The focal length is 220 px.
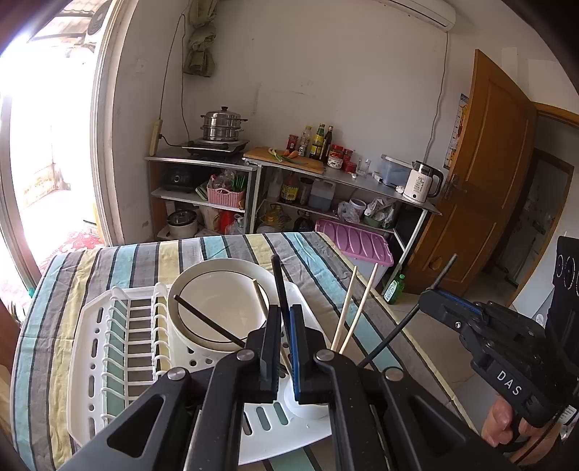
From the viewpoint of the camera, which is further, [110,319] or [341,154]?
[341,154]

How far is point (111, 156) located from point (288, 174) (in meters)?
1.125

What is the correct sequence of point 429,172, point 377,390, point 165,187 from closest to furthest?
1. point 377,390
2. point 429,172
3. point 165,187

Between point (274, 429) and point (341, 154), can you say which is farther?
point (341, 154)

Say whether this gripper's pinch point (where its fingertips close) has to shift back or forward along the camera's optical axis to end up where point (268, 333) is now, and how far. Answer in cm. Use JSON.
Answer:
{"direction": "back", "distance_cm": 3.6}

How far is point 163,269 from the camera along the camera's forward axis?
1.265ft

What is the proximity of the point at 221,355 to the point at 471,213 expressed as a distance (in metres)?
1.718

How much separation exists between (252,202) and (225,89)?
91.9 cm

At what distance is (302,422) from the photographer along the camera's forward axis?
21.3 cm

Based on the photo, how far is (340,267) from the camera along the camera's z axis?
1.657 ft

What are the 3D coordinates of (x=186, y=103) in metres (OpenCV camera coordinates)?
(-0.742, -1.114, 1.245)

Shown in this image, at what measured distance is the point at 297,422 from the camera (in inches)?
8.34

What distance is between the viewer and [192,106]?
4.251 ft

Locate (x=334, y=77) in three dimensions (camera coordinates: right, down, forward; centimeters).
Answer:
(32.3, -120.4, 114.2)

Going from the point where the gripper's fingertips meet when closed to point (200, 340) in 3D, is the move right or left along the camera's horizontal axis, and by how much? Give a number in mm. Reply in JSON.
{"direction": "left", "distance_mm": 94}

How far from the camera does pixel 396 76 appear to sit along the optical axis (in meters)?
1.041

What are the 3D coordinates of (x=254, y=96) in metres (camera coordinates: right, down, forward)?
(-0.230, -1.110, 1.273)

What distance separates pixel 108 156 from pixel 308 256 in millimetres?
1173

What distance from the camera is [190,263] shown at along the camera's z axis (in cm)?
41.4

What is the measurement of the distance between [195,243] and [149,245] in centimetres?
11.1

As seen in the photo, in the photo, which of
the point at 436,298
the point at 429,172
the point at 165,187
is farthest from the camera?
the point at 165,187

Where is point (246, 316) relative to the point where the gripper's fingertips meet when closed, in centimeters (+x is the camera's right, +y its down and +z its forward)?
(-5.2, 4.6, 14.5)

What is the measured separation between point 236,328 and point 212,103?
5.438ft

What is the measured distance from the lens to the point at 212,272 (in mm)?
305

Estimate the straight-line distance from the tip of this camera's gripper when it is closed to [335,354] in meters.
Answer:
0.055

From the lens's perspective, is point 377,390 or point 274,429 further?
point 274,429

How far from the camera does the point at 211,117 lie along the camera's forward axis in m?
1.096
